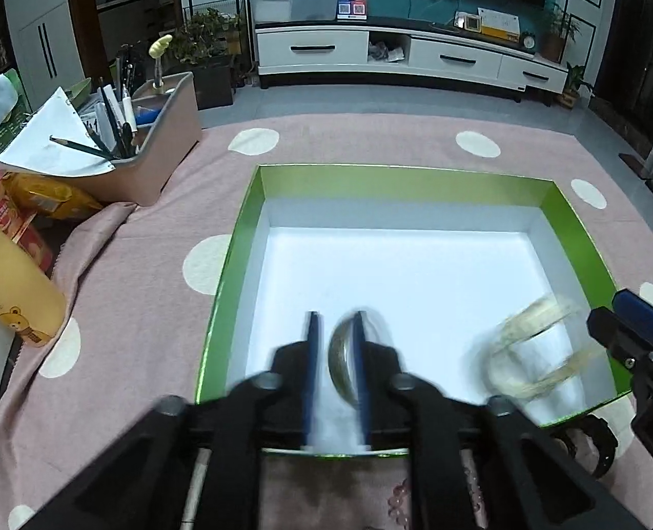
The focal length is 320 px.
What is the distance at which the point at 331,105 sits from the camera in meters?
1.411

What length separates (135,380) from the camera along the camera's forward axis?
0.201m

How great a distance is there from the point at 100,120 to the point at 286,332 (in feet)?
1.059

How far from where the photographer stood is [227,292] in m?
0.179

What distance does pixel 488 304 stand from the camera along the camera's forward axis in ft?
0.787

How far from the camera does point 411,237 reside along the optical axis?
28.6 centimetres

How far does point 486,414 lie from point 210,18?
1955 mm

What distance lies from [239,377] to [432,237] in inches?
8.15

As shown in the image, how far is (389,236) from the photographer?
0.286 metres

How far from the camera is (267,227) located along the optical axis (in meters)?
0.281

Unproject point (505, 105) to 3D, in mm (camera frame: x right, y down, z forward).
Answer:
(1118, -977, 1547)

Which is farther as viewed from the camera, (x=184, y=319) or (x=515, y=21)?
(x=515, y=21)

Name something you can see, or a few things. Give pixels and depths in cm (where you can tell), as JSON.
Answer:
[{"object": "yellow bottle", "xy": [5, 274]}, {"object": "silver bangle", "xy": [345, 356]}, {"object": "green box", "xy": [405, 174], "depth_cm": 24.1}, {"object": "pen tray", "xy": [149, 156], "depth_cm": 29.5}, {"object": "watch", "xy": [531, 351], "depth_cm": 20.9}]

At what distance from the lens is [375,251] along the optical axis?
276mm

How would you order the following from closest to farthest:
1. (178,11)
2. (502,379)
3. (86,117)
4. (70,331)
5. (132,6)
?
(502,379)
(70,331)
(86,117)
(178,11)
(132,6)

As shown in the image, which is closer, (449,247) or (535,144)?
(449,247)

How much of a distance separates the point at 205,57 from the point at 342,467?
6.297ft

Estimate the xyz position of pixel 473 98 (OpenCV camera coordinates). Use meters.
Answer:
(0.898, -1.001, 1.565)
